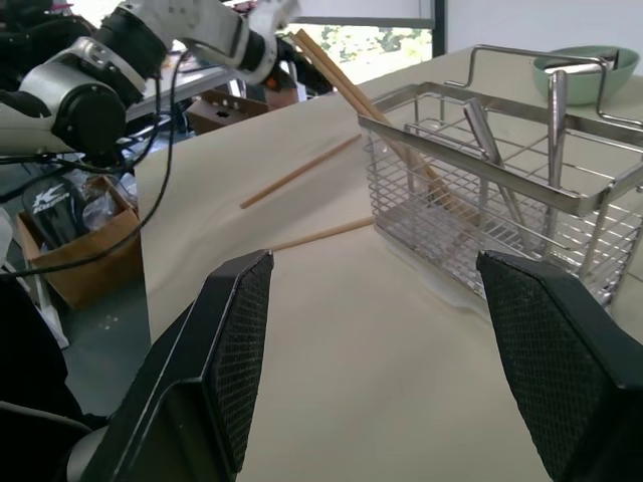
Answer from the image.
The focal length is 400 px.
How far off is the spot at (568, 383) from whoever took this picture? Report lengths in millimeters.
64
Where along the depth axis is the spot at (519, 280), counting from the camera? Report lengths in millimeters.
80
what depth is the spot at (484, 280) at
Report lengths in millimeters.
100
How far from the camera would you say the spot at (181, 349) is? Report lengths in millimeters.
61
Tell me the distance between the spot at (411, 278) and the spot at (181, 349). Report lengths in millimeters.
318
Work out how far the spot at (411, 278) is from the camera's viewpoint. Report lengths in millimeters.
360
Work out whether the spot at (348, 227) or the spot at (316, 191) is the more distant one.
spot at (316, 191)
